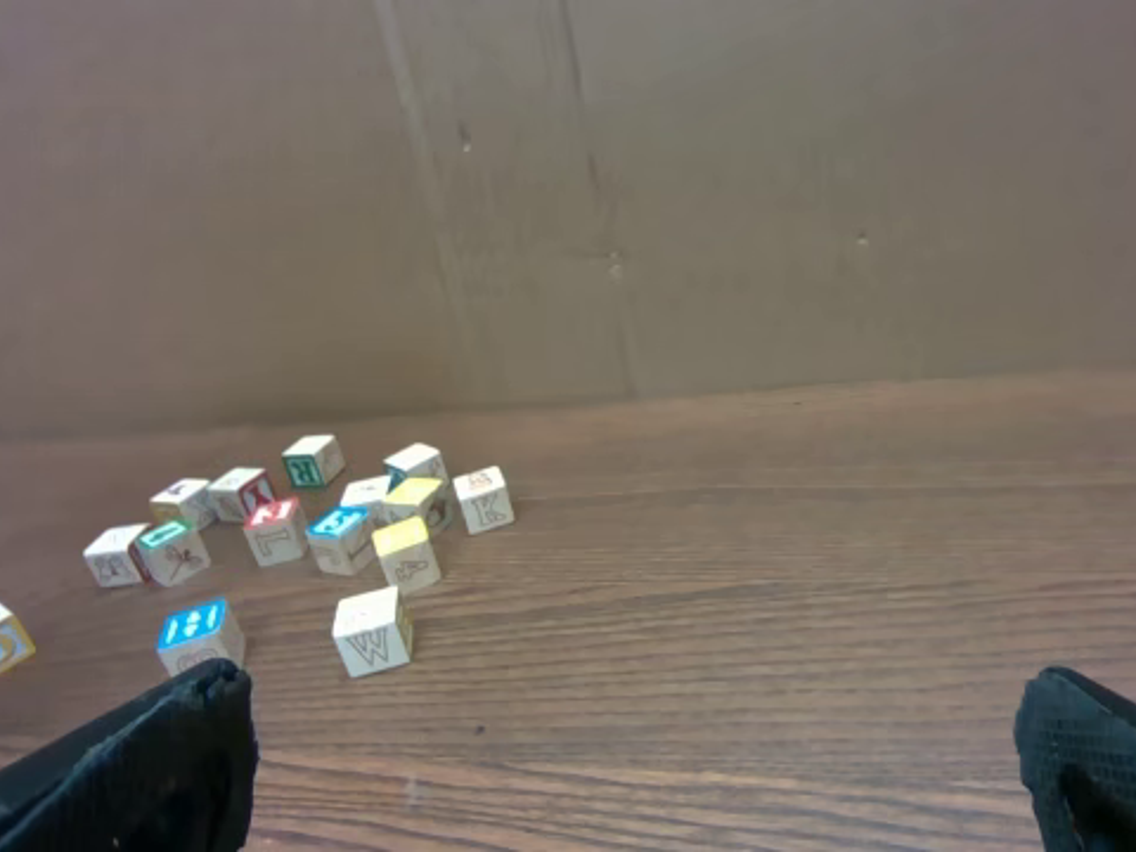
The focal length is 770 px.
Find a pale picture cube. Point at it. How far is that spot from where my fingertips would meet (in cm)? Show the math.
Where the fingertips would meet: at (651, 705), depth ≈ 9.5 cm
Pale picture cube: at (479, 486), depth ≈ 49.4 cm
Ahead = object depth - fingertip depth = 49.4 - 9.5 = 39.9 cm
Right of the fingertips ≈ -11.2 cm
Down from the fingertips ≈ 0.6 cm
Straight-line distance = sqrt(ahead^2 + right^2 + down^2) = sqrt(39.9^2 + (-11.2)^2 + 0.6^2) = 41.4 cm
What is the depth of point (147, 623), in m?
0.46
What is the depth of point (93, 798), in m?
0.07
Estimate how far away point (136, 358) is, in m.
0.76
